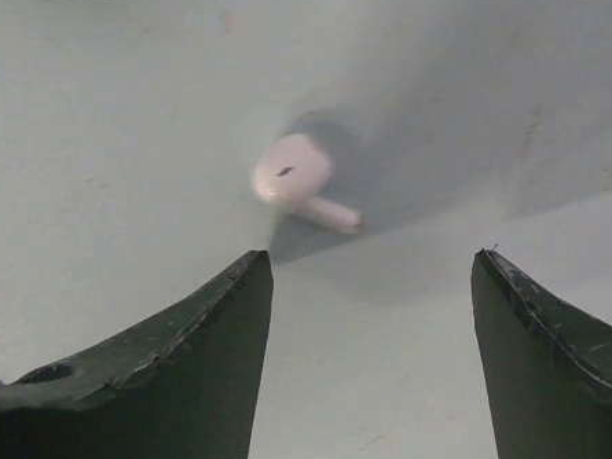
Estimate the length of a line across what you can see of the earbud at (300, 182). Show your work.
Actual span ≈ 3.0 cm
Opposite edges: (269, 151), (351, 233)
Apparent span = √((351 - 269)² + (233 - 151)²) = 116 px
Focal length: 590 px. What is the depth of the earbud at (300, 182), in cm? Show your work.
Distance from the camera = focal length · actual span / apparent span = 590 · 3.0 / 116 = 15.3 cm
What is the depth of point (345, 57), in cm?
13.7
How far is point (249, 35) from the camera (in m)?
0.13
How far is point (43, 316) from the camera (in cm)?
15.0
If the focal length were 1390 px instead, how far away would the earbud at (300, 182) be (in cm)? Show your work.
Distance from the camera = focal length · actual span / apparent span = 1390 · 3.0 / 116 = 35.9 cm
